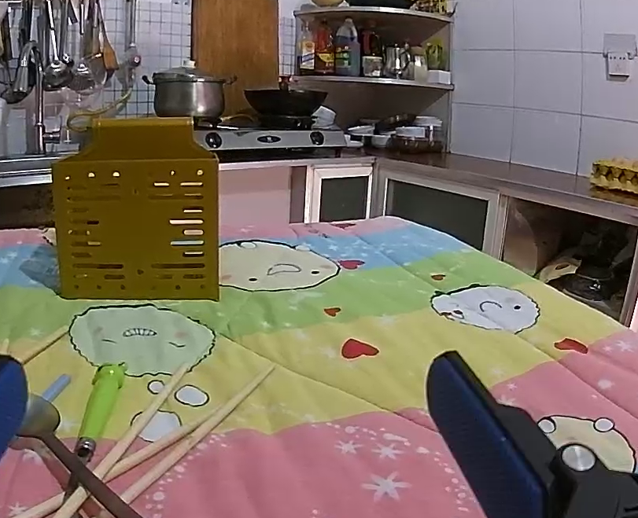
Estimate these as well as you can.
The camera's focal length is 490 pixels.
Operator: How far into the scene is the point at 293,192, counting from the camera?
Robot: 167 cm
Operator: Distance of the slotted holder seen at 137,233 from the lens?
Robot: 41 cm
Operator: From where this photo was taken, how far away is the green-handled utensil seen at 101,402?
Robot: 26 cm
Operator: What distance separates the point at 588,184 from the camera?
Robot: 153 cm
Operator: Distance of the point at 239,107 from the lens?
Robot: 183 cm
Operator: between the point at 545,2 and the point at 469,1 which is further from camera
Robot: The point at 469,1
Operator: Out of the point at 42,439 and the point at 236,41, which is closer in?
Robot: The point at 42,439
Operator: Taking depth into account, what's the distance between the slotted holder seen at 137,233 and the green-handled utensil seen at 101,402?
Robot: 19 cm
